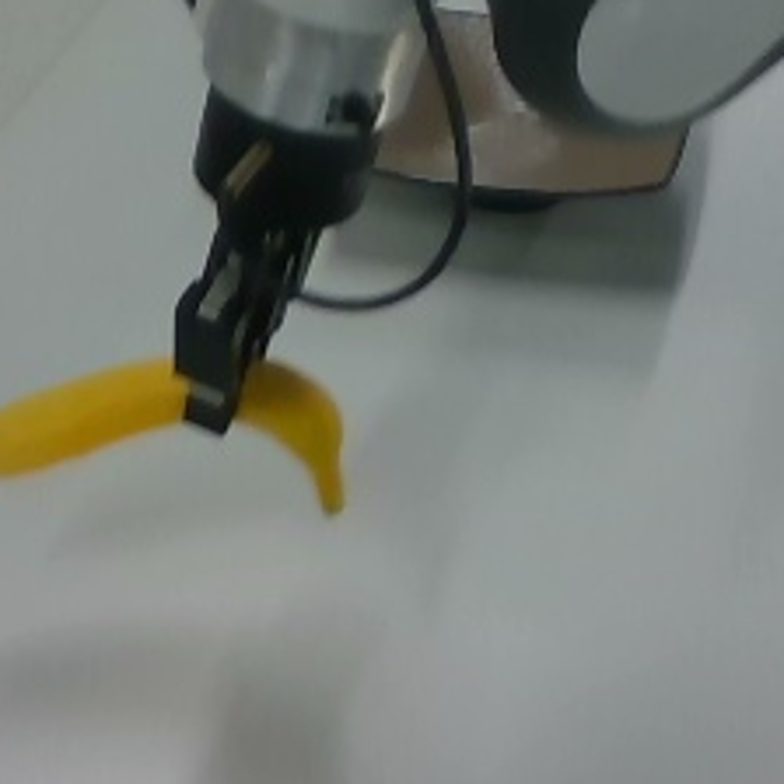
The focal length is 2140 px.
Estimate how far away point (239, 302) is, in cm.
91.3
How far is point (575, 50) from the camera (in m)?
0.731
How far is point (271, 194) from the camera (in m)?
0.868
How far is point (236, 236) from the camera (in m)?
0.884
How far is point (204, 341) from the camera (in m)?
0.890
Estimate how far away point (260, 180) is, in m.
0.866
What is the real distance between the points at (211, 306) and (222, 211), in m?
0.039
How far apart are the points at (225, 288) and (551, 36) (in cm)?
20.5
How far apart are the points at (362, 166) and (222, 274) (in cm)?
7.3
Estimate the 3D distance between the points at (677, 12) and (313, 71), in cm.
15.6
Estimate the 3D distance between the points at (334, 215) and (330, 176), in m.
0.021
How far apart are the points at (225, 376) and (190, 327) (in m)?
0.035
